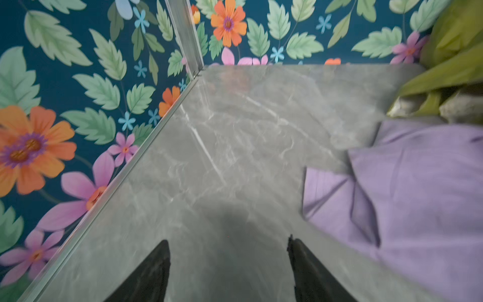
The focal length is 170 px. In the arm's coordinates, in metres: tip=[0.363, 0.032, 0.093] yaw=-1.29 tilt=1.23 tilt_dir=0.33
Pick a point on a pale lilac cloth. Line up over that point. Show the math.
Pale lilac cloth: at (407, 188)
Spot straight below the gripper: (244, 279)
Error right in the image ≈ 0.156 m
Error up in the image ≈ 0.055 m
Image right, in the arm's axes = (cos(yaw), sin(yaw)) = (cos(-1.29), sin(-1.29)) = (0.277, -0.961)
Image up, in the arm's axes = (-sin(yaw), cos(yaw)) = (0.961, 0.277)
Move = error right × image right + error up × image up = 0.156 × (0.277, -0.961) + 0.055 × (0.961, 0.277) = (0.096, -0.135) m
Target = tip + move = (0.363, 0.032) + (0.096, -0.135) = (0.459, -0.103) m
Distance to move = √(0.096² + (-0.135)²) = 0.166 m
Lined up before the move (within 0.02 m)? 0.166 ≥ 0.02, so no
